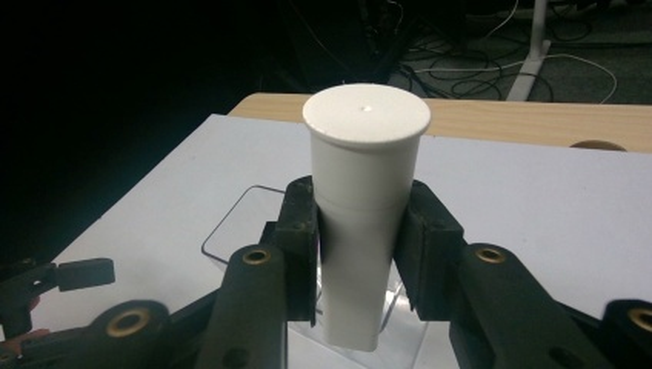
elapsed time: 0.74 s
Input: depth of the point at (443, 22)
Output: Approx. 159.8 cm
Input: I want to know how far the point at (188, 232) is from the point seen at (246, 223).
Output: Approx. 18.3 cm
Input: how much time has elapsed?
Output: 0.74 s have elapsed.
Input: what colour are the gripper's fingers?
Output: the gripper's fingers are black.
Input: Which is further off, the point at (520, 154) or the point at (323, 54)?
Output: The point at (323, 54)
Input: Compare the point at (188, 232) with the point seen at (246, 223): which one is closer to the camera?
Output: The point seen at (246, 223)
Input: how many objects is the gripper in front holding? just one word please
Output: one
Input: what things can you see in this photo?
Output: there's a white tapered container held by black gripper fingers, a clear tray-like thing on a white-topped table, and some cables on the floor behind.
